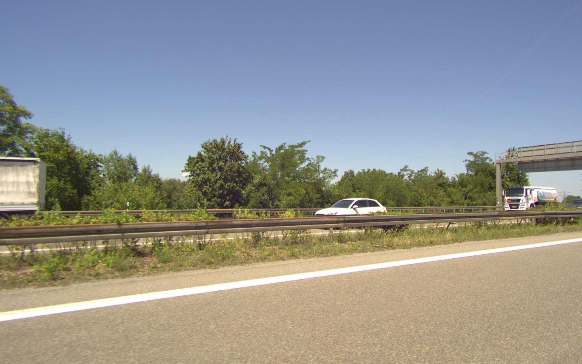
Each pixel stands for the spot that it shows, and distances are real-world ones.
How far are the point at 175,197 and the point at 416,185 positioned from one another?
2899cm

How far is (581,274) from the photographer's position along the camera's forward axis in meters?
6.32

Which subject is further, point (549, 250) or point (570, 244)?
point (570, 244)

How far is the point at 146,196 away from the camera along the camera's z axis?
26.8 metres

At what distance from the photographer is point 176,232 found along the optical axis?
7.17 meters

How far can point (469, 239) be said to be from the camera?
10443mm

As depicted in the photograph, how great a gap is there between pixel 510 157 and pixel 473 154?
6.07 meters

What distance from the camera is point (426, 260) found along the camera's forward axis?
23.4 ft

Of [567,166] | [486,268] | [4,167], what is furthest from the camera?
[567,166]

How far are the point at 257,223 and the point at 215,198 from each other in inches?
856

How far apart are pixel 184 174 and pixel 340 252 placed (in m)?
27.4

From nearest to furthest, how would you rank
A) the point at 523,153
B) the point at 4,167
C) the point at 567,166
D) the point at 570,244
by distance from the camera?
the point at 570,244 → the point at 4,167 → the point at 567,166 → the point at 523,153

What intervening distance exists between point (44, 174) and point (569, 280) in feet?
66.3

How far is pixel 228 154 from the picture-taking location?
31640 mm

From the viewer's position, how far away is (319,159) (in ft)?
110

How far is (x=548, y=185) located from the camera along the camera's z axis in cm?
4214

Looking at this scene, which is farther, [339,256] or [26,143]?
[26,143]

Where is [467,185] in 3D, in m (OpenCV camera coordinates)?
(24.65, 0.53, 46.61)

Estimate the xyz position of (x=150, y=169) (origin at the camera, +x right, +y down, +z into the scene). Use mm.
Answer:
(-14319, -1183, 33549)

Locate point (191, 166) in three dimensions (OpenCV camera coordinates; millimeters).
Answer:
(-8897, -1306, 29559)

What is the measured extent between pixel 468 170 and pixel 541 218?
46.6 metres

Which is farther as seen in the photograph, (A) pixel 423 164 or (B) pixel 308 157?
(A) pixel 423 164

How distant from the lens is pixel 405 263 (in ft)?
22.1
